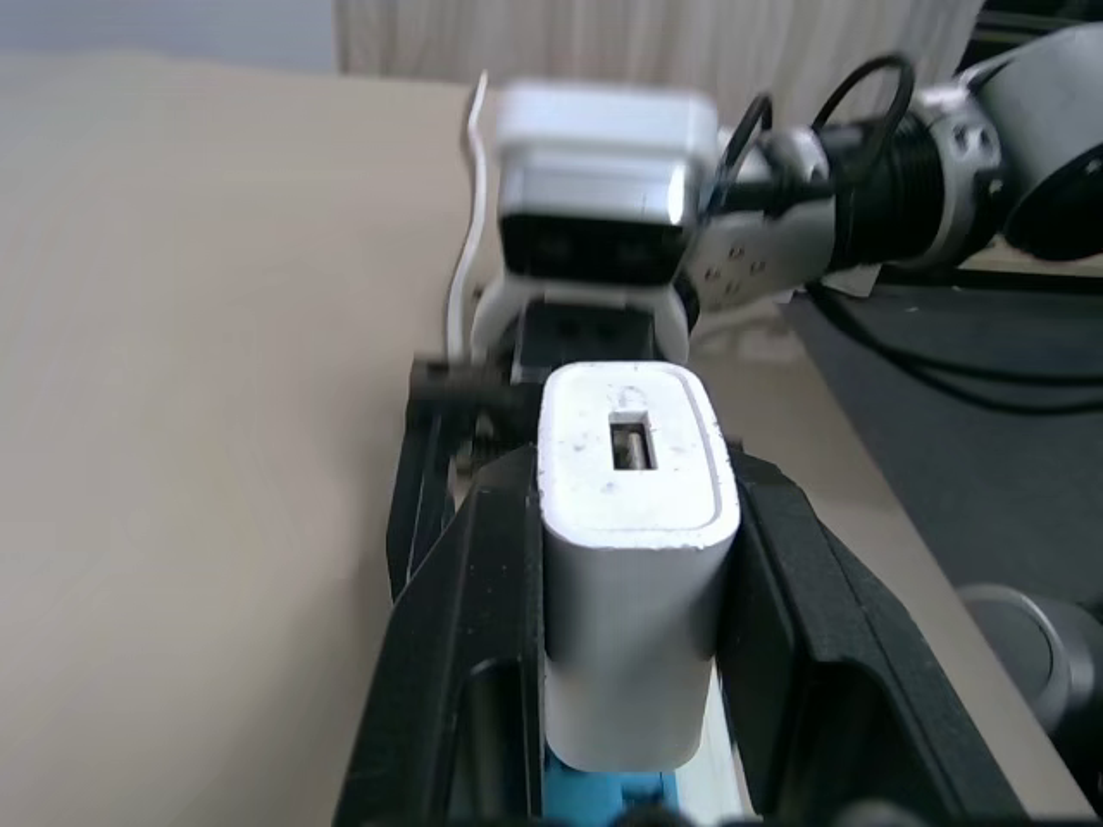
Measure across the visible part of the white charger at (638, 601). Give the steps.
Physical size: about 5.8 cm
Opposite edges: (638, 362), (638, 771)
Apparent size = 771 - 362 = 409 px
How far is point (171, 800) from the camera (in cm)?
15.1
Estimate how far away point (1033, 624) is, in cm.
31.3
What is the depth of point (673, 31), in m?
1.13
